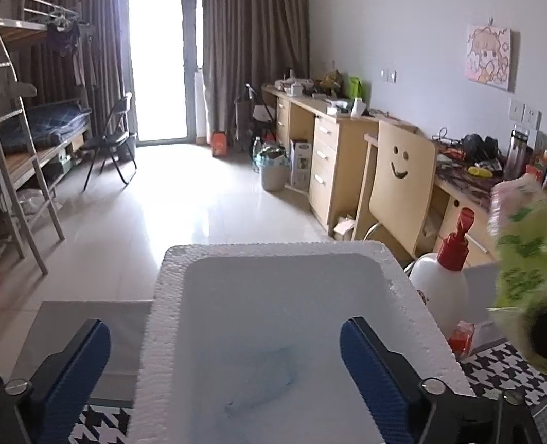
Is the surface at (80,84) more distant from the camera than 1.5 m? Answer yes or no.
yes
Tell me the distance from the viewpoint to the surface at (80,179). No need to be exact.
about 2.6 m
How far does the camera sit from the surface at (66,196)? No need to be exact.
about 2.3 m
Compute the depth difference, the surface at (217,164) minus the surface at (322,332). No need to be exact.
about 2.8 m
